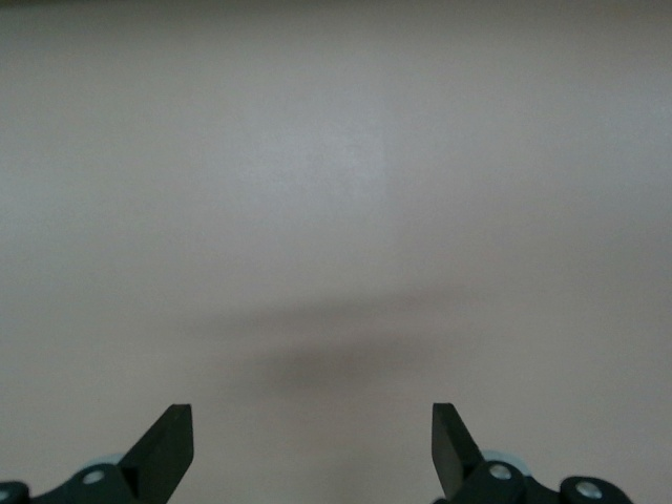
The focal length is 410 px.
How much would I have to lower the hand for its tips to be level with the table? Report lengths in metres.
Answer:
0.429
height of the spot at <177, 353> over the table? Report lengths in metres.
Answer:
0.000
